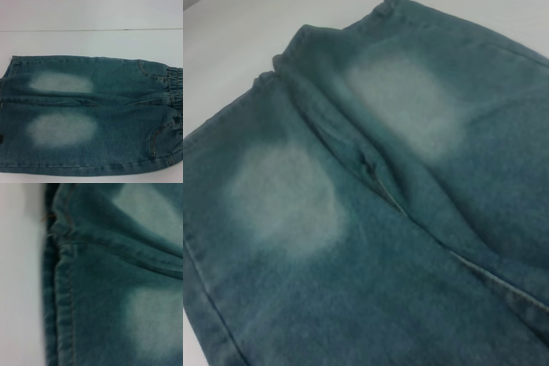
### Of the shorts at [409, 213] and the spot at [488, 277], which sits deeper in the scene? Answer in a sentence.
The shorts at [409, 213] are farther.

### camera to the spot at [395, 202] longer than camera to the spot at [211, 53]? Answer yes or no.
no

### Work out how far the spot at [307, 105] is from the camera's viewpoint. Answer in a sentence.
I'd say 52 centimeters.

### need distance the shorts at [409, 213] to the spot at [356, 199]
Tell me briefly.
Best guess: 5 centimeters.

### The spot at [501, 27] is how far from the camera? Answer in a sentence.
The camera is 50 centimeters from the spot at [501, 27].

### Is the spot at [241, 148] less than 23 centimeters from the camera? Answer yes or no.
no

### Quick one: depth of the spot at [356, 199]? Answer in a sentence.
The camera is 41 centimeters from the spot at [356, 199].

### how far away is the spot at [307, 105] from the spot at [211, 53]
Tell me briefly.
Roughly 25 centimeters in a straight line.

